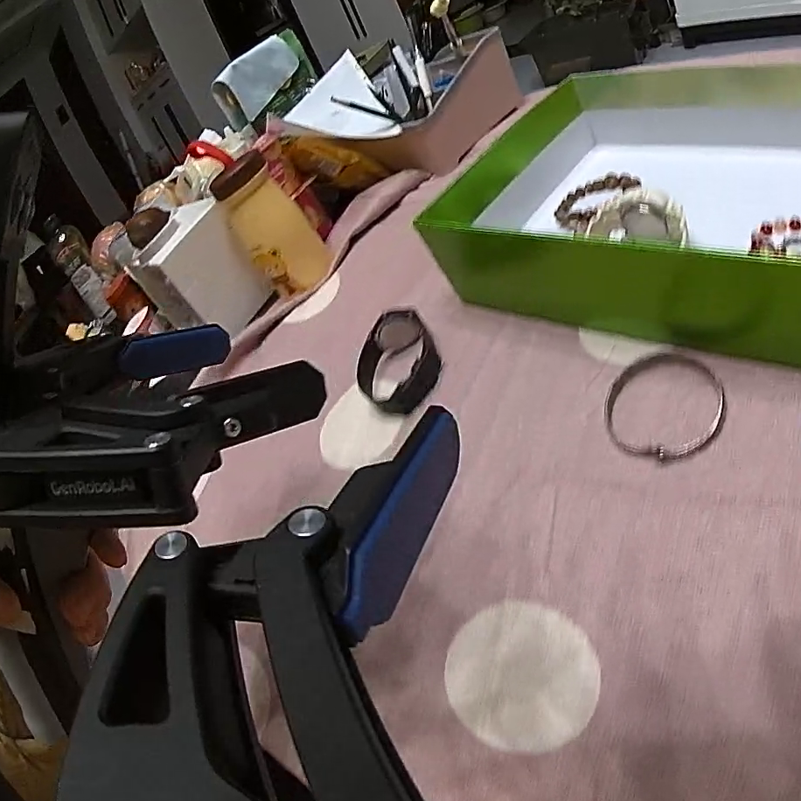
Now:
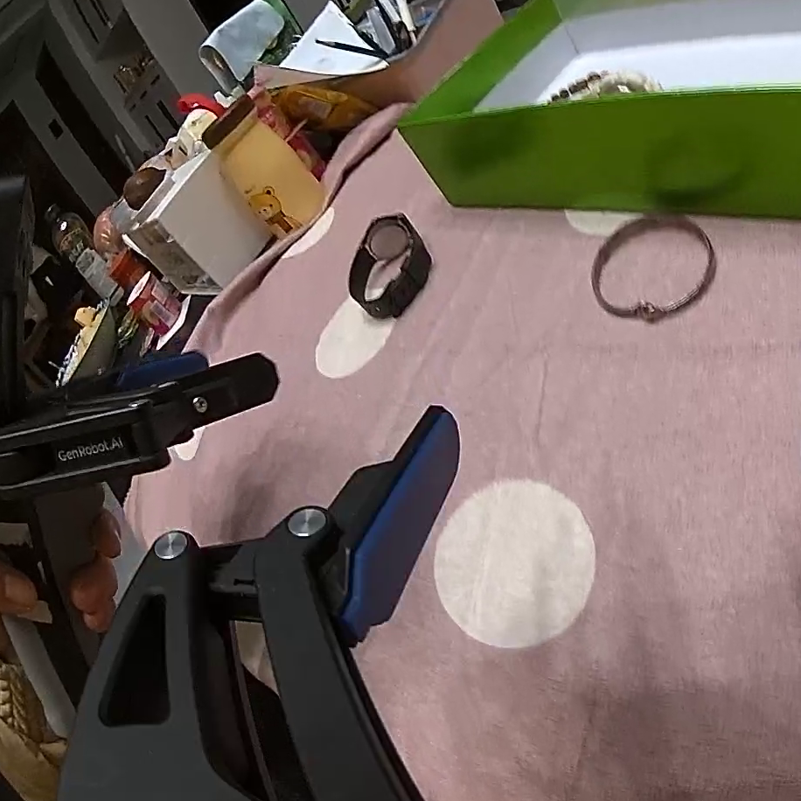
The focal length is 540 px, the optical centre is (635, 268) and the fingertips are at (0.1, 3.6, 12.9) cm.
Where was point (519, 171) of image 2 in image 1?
[533, 281]
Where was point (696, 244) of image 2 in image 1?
[708, 387]
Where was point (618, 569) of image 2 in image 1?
[622, 694]
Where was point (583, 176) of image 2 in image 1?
[598, 298]
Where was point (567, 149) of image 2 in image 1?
[583, 271]
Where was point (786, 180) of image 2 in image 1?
[798, 327]
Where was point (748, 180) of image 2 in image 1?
[761, 323]
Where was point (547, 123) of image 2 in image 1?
[569, 252]
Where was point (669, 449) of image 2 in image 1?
[673, 589]
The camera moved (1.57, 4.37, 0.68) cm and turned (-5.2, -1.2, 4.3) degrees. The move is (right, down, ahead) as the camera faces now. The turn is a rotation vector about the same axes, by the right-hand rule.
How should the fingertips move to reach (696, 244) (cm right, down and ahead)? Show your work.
Match in image 1: (708, 387)
Lens distortion: small
With the camera's turn undone = (708, 387) rotated by (5.2, 1.2, -4.3) degrees = (725, 331)
Parallax in y = 331 - 244 = 87 px
Pixels from centre = 331 - 268 = 63 px
Depth = (focal length × move down - pixels from centre × move ahead) / parallax = (540 × 4.37 - 63 × 0.68) / 87 = (2359.8 - 42.84) / 87 = 2316.96 / 87 = 26.6 cm
Right of the camera = (x - centre x) × depth / focal length = (696 - 635) × 26.6 / 540 = 3.0 cm
Down from the camera = (y - centre y) × depth / focal length = (244 - 268) × 26.6 / 540 = -1.2 cm
From the fingertips = (right, down, depth) - fingertips = (3.0, -1.2, 26.6) - (0.1, 3.6, 12.9) = (2.9, -4.8, 13.7) cm
If I closed now, would that point be between the fingertips? no
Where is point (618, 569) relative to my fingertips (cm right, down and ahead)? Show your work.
Match in image 1: (622, 694)
Lens distortion: too large to triangulate
Estimated depth ≈ 16.8 cm
Right of the camera ≈ -0.6 cm
Down from the camera ≈ 10.6 cm
From the fingertips = (right, down, depth) - fingertips = (-0.6, 10.6, 16.8) - (0.1, 3.6, 12.9) = (-0.7, 7.0, 3.9) cm
If I closed now, would that point be between the fingertips? no
